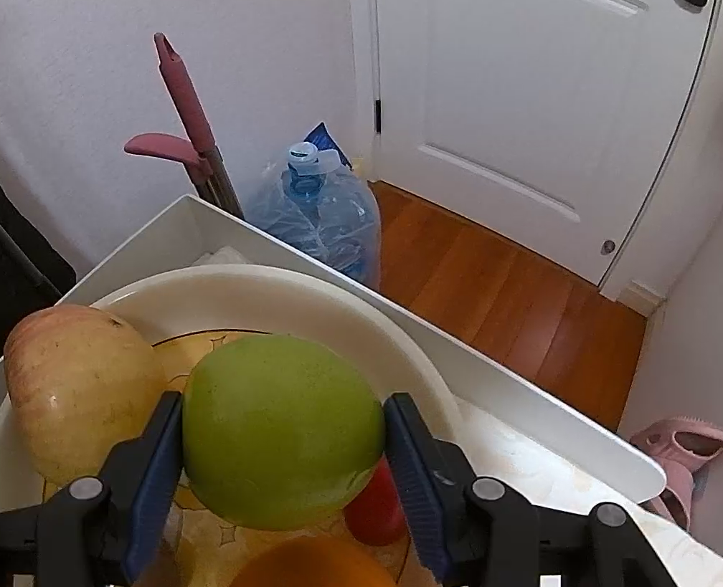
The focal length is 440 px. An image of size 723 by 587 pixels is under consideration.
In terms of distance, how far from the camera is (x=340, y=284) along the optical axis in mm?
177

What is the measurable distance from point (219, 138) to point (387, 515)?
2.636ft

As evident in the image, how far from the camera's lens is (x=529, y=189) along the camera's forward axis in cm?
106.5

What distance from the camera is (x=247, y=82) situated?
77.7 centimetres

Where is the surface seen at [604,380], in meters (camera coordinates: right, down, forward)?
(0.621, 0.213, 0.977)

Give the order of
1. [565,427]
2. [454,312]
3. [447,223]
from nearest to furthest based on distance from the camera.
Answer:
[565,427]
[454,312]
[447,223]

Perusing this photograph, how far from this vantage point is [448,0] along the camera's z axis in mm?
797

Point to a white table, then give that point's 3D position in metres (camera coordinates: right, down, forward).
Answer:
(532, 391), at (0.063, 0.035, 0.149)

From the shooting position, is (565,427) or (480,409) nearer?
(565,427)

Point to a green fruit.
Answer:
[282,431]

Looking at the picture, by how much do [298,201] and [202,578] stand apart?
0.666 meters

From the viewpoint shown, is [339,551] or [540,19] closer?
[339,551]

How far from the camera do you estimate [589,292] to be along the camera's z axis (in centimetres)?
113.1

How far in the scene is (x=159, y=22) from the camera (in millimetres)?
540

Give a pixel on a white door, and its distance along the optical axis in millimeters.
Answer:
(532, 18), 730 millimeters

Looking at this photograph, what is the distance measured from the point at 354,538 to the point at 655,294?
1196 mm

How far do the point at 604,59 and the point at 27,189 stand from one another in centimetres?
105.2

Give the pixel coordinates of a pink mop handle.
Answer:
(185, 112)

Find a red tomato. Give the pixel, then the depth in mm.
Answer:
(374, 509), 131 mm

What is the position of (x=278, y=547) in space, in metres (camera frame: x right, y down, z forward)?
(-0.022, 0.076, 0.114)

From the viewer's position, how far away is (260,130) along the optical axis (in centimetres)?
88.2

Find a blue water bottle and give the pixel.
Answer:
[324,216]

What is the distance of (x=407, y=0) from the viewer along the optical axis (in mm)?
847
